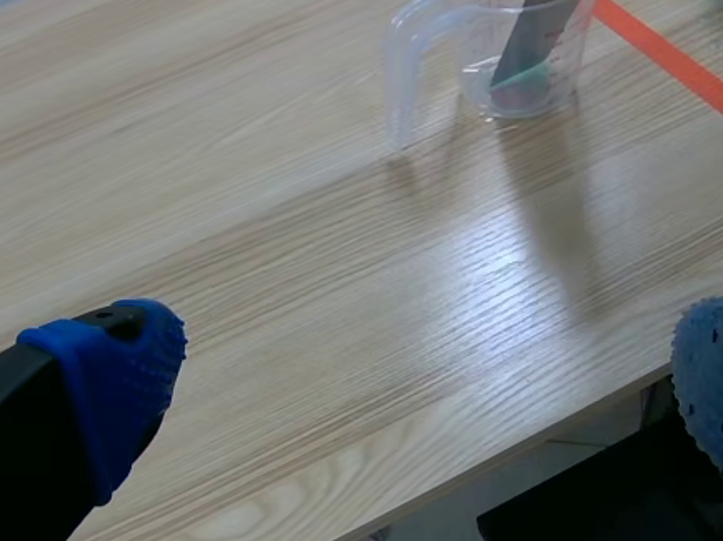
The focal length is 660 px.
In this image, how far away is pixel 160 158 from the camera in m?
0.45

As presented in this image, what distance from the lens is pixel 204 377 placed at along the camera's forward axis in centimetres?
34.1

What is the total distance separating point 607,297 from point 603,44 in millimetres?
204

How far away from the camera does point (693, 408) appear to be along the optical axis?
10.6cm

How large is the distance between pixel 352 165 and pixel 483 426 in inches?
7.50

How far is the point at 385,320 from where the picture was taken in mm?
341

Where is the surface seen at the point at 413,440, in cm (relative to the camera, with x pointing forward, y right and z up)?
(30.0, 2.4, -7.9)

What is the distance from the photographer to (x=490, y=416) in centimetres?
29.9

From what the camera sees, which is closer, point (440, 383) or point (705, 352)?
point (705, 352)

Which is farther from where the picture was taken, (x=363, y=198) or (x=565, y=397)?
(x=363, y=198)

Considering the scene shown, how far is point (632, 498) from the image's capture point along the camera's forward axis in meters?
0.48

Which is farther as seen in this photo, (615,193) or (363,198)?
(363,198)

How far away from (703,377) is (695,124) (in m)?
0.33

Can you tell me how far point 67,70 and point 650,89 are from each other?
438 mm

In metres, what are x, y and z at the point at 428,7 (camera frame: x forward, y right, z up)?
(0.360, 0.037, 0.142)

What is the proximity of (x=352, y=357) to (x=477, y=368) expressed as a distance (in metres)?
0.06

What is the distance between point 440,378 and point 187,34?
1.227 ft

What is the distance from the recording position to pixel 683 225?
13.45 inches

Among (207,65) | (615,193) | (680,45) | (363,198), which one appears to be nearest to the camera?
(615,193)

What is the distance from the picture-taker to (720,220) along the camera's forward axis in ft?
1.11

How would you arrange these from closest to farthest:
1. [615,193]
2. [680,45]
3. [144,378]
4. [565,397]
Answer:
1. [144,378]
2. [565,397]
3. [615,193]
4. [680,45]

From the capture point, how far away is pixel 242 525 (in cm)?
29.1

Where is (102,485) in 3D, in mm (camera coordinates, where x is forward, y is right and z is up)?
(95, -38, -32)
